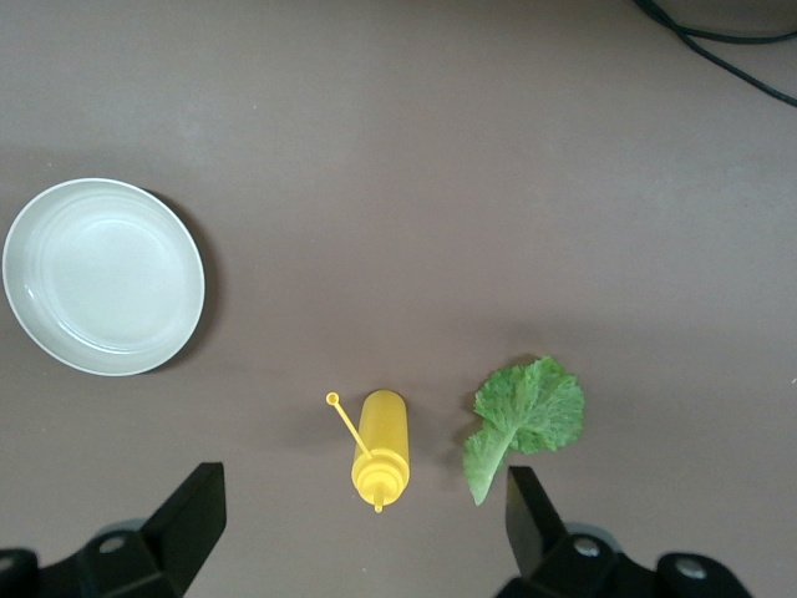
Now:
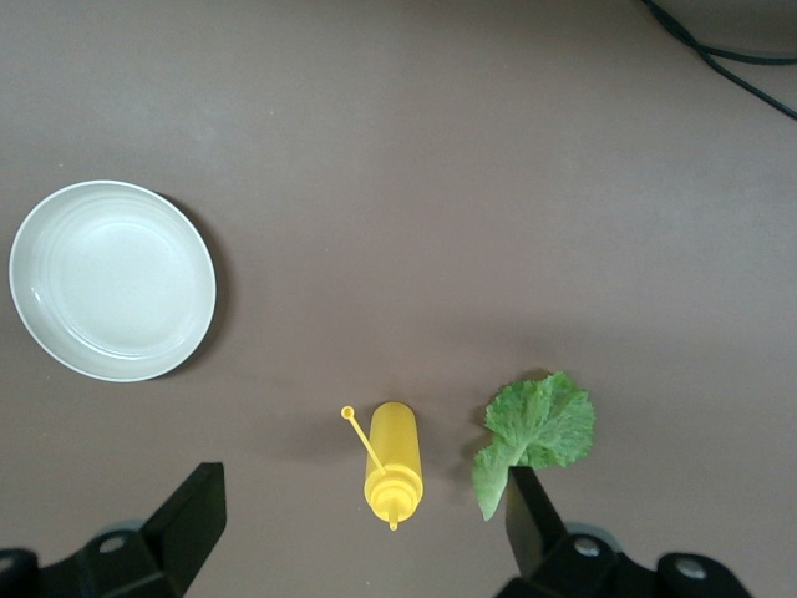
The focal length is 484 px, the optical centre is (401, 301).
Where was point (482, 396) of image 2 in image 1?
[472, 383]
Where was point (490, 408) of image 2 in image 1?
[479, 394]
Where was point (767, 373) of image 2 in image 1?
[756, 353]
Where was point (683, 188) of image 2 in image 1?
[666, 171]
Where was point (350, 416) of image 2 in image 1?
[335, 402]
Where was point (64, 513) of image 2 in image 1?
[64, 507]
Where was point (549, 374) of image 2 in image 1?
[537, 359]
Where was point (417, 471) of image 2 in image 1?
[404, 455]
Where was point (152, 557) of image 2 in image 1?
on the gripper
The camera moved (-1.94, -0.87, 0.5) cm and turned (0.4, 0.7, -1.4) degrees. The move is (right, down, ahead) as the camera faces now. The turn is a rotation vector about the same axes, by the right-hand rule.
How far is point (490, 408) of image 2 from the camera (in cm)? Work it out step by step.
Same point in image 1: (479, 394)
Lens distortion: small
With the camera's turn undone = (479, 394) rotated by (-0.4, -0.7, 1.4) degrees = (471, 399)
Disparity in x = 471 - 490 = -19 px
Pixels from centre = 471 - 401 = 70 px
Depth = (focal length * move right - pixels from centre * move ahead) / disparity = (484 * (-1.94) - 70 * 0.5) / (-19) = (-938.96 - 35) / (-19) = -973.96 / (-19) = 51.3 cm
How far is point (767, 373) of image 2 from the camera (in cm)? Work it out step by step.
Same point in image 1: (756, 353)
Lens distortion: small
With the camera's turn undone = (756, 353) rotated by (-0.4, -0.7, 1.4) degrees = (746, 364)
Disparity in x = 746 - 767 = -21 px
Pixels from centre = 746 - 401 = 345 px
Depth = (focal length * move right - pixels from centre * move ahead) / disparity = (484 * (-1.94) - 345 * 0.5) / (-21) = (-938.96 - 172.5) / (-21) = -1111.46 / (-21) = 52.9 cm
